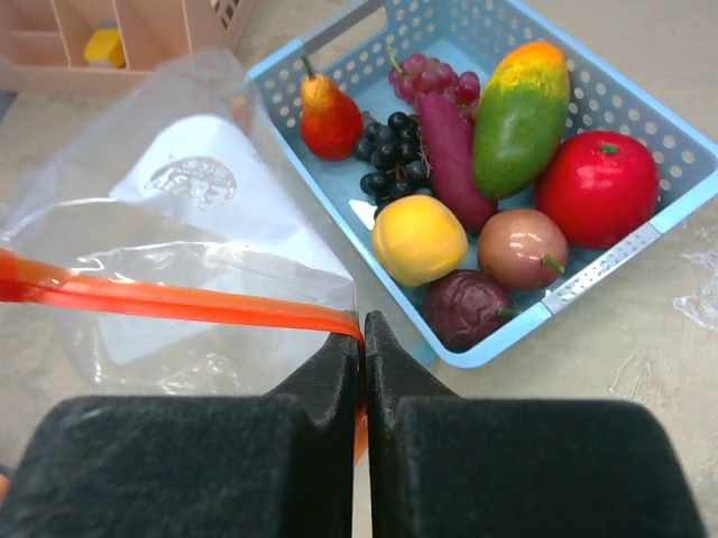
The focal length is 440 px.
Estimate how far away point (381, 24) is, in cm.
46.3
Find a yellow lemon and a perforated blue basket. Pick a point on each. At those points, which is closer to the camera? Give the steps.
Yellow lemon: at (420, 243), depth ≈ 28.3 cm
Perforated blue basket: at (469, 34), depth ≈ 39.6 cm
Depths: 28.3 < 39.6
Answer: yellow lemon
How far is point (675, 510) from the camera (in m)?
0.029
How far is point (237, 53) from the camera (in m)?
0.492
